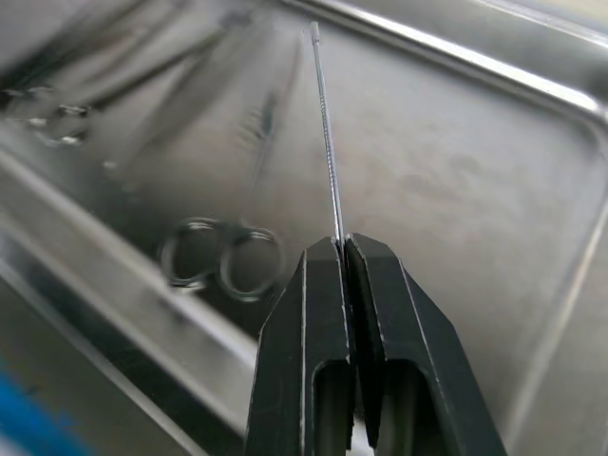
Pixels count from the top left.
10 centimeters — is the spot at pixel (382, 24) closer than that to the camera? No
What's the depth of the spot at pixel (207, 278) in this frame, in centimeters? It's 13.6 centimeters away.
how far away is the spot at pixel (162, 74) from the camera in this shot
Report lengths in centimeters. Approximately 19.1 centimeters.
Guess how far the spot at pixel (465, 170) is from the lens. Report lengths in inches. The depth is 6.3 inches.
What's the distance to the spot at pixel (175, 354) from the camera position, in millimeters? Its depth is about 125 millimeters.
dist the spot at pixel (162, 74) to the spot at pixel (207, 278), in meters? I get 0.118 meters.
